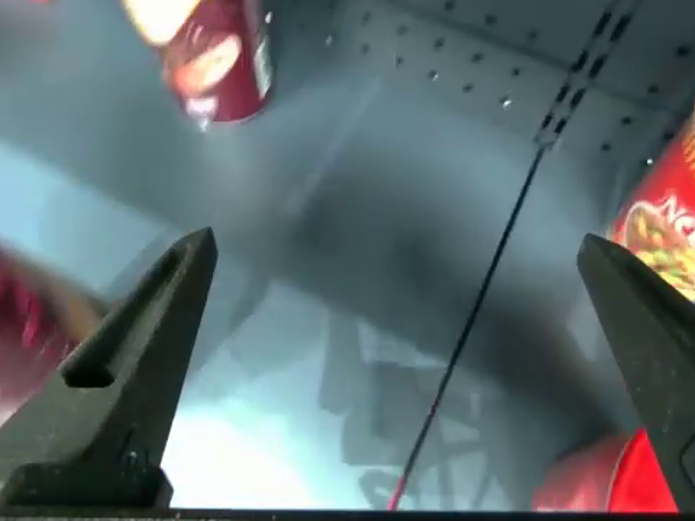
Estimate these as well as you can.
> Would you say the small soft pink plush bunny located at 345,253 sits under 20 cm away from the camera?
no small soft pink plush bunny visible
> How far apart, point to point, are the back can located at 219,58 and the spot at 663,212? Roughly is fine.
25 cm
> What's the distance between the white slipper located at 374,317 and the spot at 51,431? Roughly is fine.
not in view
